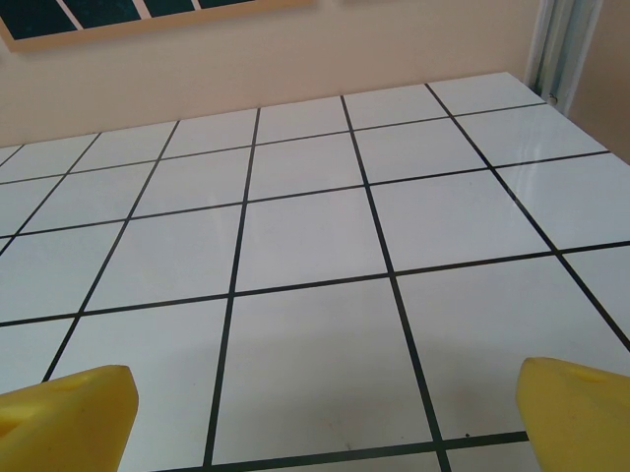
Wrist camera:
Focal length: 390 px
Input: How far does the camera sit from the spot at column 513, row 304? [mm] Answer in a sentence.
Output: From where the picture was taken, the spot at column 513, row 304 is about 210 millimetres away.
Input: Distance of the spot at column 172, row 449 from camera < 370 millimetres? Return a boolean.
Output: True
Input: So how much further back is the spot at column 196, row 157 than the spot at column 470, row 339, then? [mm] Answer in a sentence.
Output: The range offset of the spot at column 196, row 157 beyond the spot at column 470, row 339 is 193 millimetres.
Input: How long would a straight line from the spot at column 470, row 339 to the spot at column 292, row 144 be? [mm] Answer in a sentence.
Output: The spot at column 470, row 339 and the spot at column 292, row 144 sit about 259 millimetres from each other.
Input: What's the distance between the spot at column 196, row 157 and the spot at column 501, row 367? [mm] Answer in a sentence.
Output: The straight-line distance between the spot at column 196, row 157 and the spot at column 501, row 367 is 326 millimetres.
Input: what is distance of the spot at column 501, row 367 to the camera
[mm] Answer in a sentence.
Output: The picture puts the spot at column 501, row 367 at a depth of 184 millimetres.
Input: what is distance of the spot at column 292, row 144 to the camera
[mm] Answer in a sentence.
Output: The camera sees the spot at column 292, row 144 at a depth of 385 millimetres.
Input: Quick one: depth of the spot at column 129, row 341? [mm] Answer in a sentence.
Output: The distance between the lens and the spot at column 129, row 341 is 225 millimetres.
